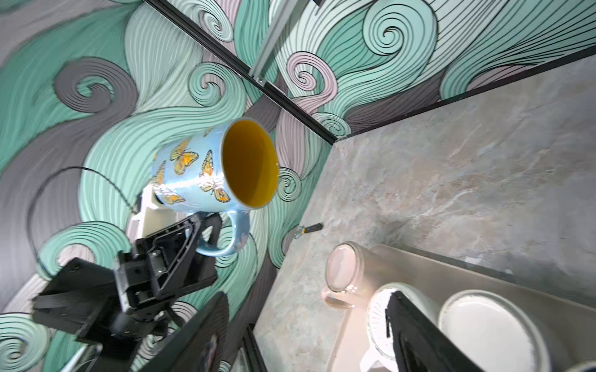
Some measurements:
1. Answer false or true: in the wrist camera view, the gripper is to the left of the handle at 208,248.
false
2. If the photo is revealed on screen with an upward wipe, which of the mug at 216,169 or the handle shows up first?
the handle
3. If a curtain were drawn across the photo starting from the right edge, would the handle be hidden before the centre is?
no
4. If you read the photo like a line of Hebrew text, does the beige tray at 551,312 come before or after the middle?
before
5. Say the beige tray at 551,312 is blown leftward. Does it drift toward the middle or the edge of the image?
the middle
